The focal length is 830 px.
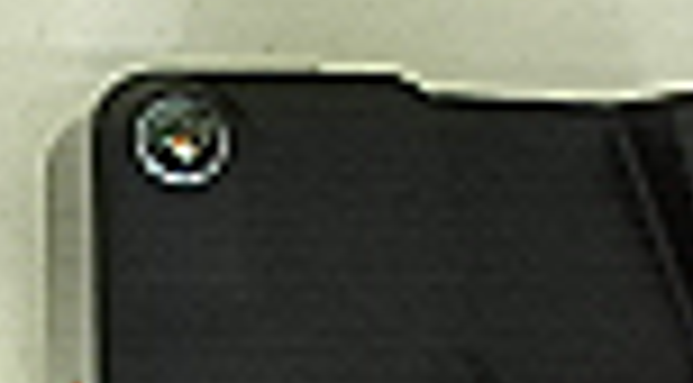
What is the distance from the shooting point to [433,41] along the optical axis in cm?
91.5

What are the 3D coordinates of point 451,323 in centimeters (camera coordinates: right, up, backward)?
(6.1, -7.9, -48.9)

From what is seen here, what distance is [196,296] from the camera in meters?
0.456

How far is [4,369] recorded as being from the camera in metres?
0.677

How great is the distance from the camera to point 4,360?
679 mm

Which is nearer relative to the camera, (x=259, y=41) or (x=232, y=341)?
(x=232, y=341)

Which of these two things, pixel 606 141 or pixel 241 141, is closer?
pixel 241 141

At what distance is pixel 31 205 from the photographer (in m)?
0.721

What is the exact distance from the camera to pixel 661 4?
1040 millimetres

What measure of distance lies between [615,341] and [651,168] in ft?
0.463

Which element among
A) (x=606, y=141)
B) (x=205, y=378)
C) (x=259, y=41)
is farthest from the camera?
(x=259, y=41)

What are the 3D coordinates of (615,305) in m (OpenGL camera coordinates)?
(0.183, -0.079, -0.575)

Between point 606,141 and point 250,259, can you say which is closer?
point 250,259

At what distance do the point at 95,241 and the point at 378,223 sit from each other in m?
0.167

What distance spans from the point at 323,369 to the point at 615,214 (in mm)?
271

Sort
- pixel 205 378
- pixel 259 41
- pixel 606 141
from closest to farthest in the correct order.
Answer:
pixel 205 378 → pixel 606 141 → pixel 259 41

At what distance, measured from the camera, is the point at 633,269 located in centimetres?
59.6

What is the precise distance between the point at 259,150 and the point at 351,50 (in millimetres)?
400

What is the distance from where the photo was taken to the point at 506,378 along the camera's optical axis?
1.699 feet

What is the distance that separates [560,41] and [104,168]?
65.6 cm

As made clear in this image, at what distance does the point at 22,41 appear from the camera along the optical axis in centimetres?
75.6

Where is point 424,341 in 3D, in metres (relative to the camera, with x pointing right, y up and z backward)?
(0.045, -0.088, -0.480)

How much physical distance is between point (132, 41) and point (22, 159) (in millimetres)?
156
